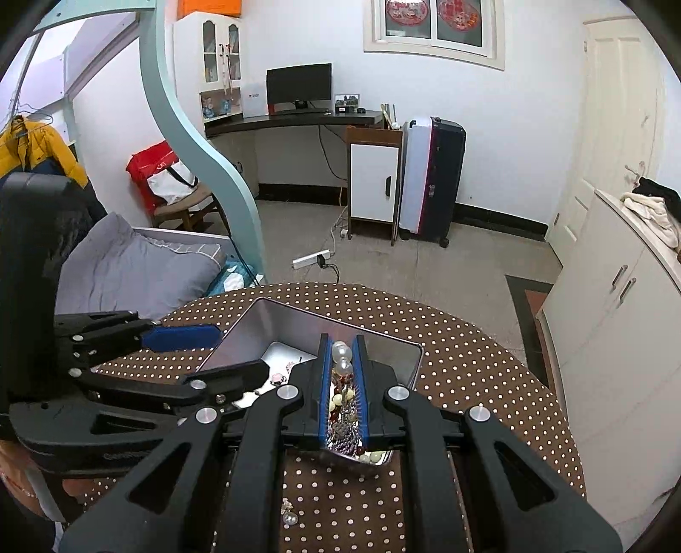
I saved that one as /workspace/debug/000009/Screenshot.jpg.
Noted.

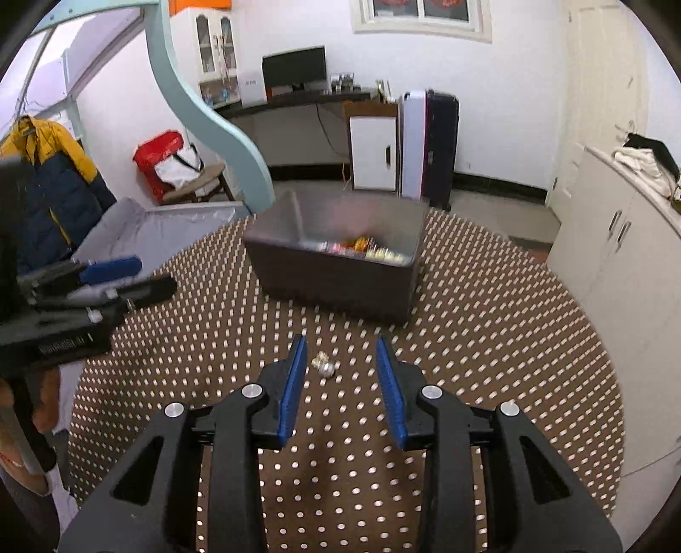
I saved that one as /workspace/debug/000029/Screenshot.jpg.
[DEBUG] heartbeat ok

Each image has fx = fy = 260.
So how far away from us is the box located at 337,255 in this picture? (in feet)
0.6

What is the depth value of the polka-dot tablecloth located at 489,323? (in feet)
0.6

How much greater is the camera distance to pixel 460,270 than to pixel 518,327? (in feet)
0.2

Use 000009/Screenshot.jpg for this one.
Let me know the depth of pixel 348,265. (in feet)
4.9

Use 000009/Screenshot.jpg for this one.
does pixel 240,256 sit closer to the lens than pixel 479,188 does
Yes.

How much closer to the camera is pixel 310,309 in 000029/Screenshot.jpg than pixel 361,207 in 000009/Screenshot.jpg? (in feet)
4.3

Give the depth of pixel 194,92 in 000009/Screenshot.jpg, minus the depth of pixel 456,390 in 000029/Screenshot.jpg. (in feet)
3.6

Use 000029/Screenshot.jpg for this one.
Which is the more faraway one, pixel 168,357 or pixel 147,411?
pixel 168,357

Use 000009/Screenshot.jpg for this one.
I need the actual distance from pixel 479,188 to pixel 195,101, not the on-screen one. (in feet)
7.2

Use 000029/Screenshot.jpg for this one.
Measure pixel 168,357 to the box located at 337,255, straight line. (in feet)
0.6

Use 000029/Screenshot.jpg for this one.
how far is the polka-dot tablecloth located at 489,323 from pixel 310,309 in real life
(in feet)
0.5

